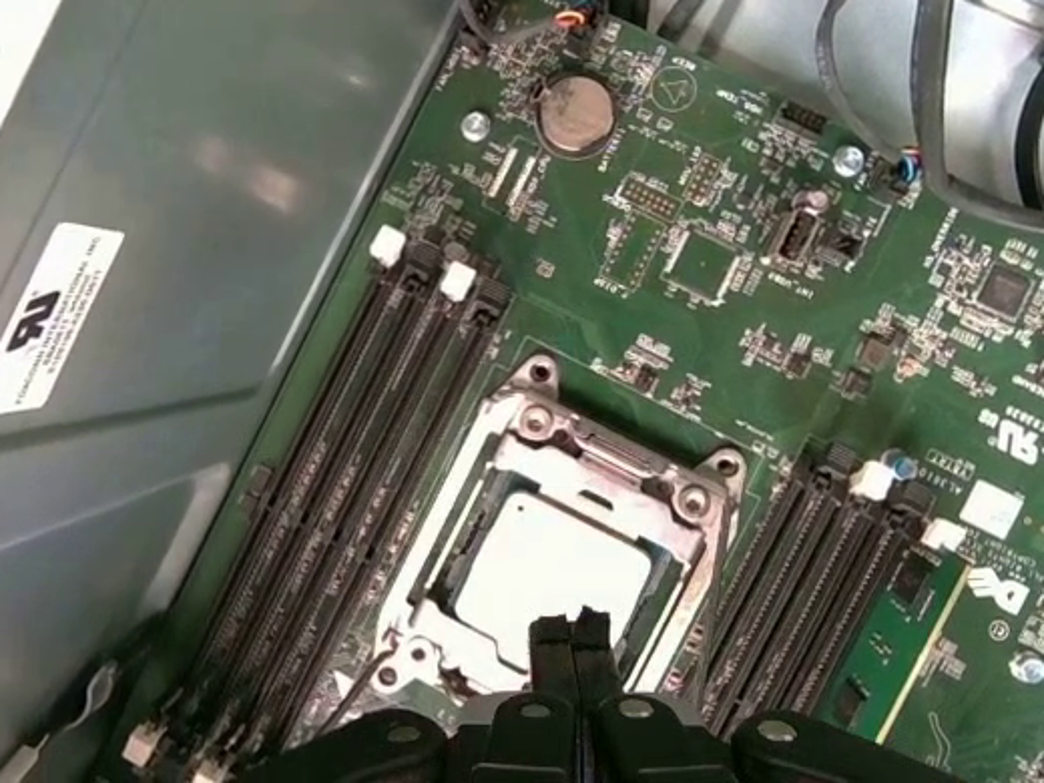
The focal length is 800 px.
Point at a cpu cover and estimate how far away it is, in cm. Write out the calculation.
Pixel: (615, 458)
Opposite edges: (430, 506), (685, 636)
Span in the image = √((685 − 430)² + (636 − 506)²) = 286 px
Actual span ≈ 7.7 cm
Depth = focal length × actual span ÷ span in the image = 800 × 7.7 ÷ 286 = 21.5 cm
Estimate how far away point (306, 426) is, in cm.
21.8
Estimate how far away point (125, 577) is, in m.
0.197
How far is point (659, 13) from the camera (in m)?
0.232
